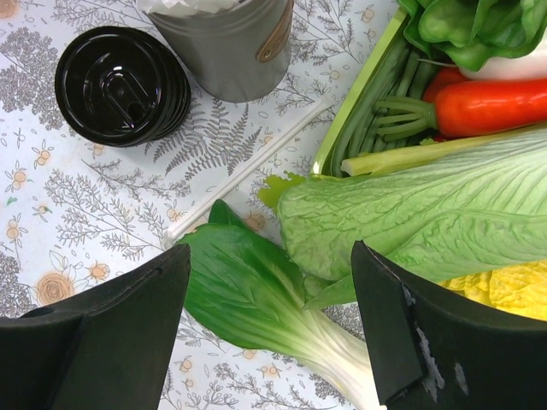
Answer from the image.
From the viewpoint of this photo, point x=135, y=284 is 9.7 centimeters away.
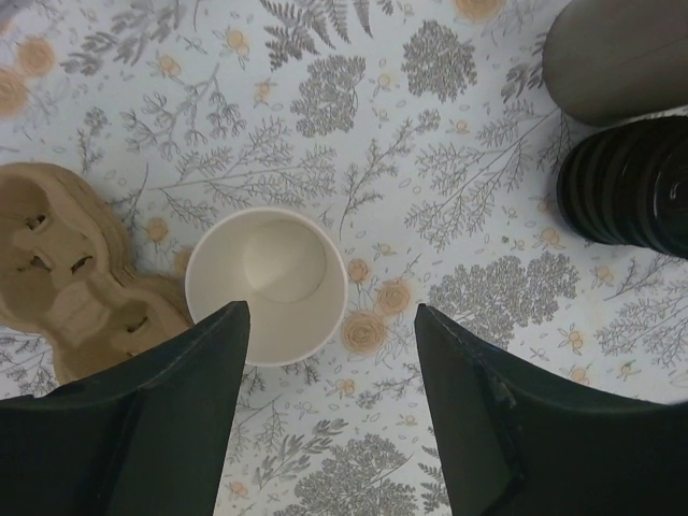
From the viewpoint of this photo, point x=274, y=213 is 23.4 centimeters away.
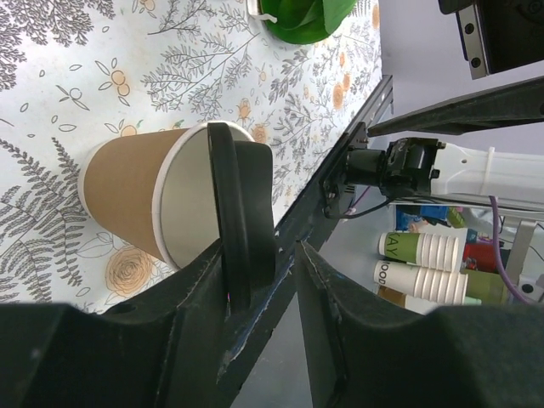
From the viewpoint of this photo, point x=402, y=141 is 51.3 centimeters away.
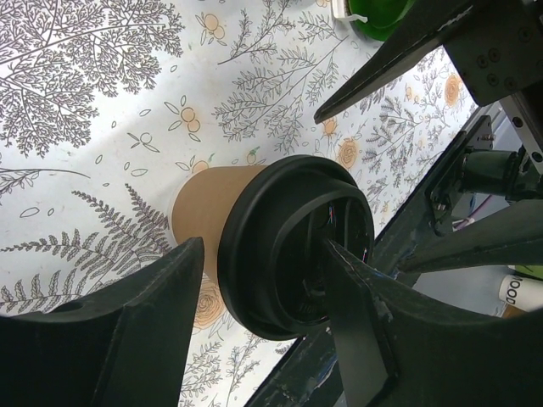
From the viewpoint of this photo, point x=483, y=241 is 14.5 centimeters away.
